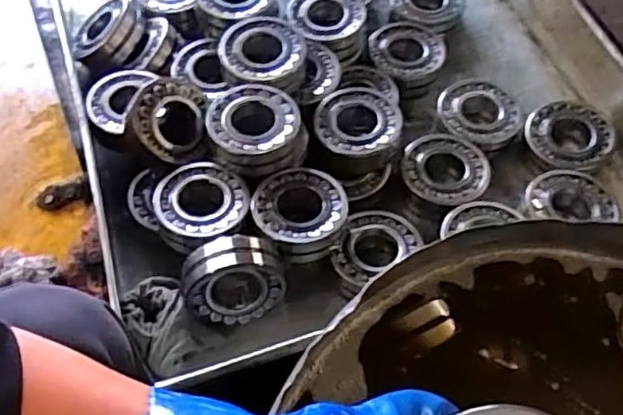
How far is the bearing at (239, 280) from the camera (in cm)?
70.6
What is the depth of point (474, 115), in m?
0.840
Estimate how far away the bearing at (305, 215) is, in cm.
74.4
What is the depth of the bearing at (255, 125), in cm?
75.6
